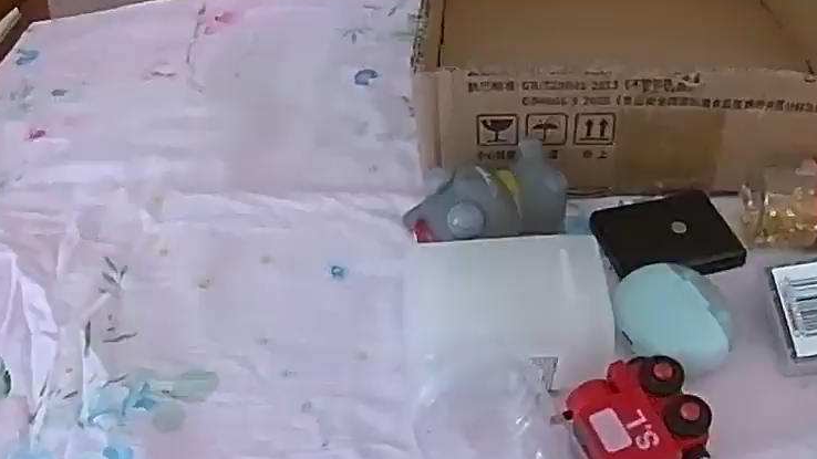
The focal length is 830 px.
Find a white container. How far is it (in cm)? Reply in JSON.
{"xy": [519, 298], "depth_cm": 32.6}
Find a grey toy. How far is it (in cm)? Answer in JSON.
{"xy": [476, 202], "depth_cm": 37.1}
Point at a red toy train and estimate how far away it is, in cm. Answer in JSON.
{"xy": [642, 433], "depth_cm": 29.9}
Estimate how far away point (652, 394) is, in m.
0.31
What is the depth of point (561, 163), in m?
0.41
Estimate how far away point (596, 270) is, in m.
0.33
